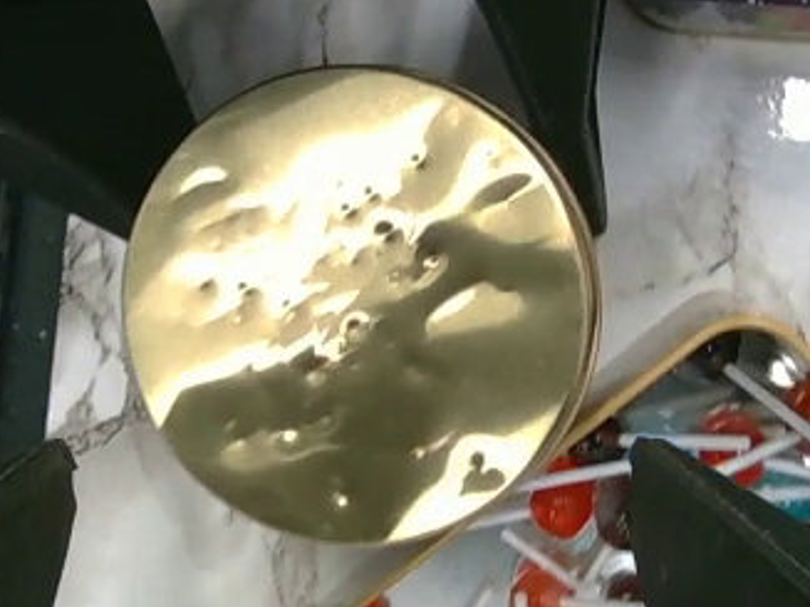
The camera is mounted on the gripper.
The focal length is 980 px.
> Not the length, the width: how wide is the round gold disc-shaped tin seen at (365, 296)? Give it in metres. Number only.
0.081
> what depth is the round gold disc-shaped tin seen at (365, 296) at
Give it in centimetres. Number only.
16.3
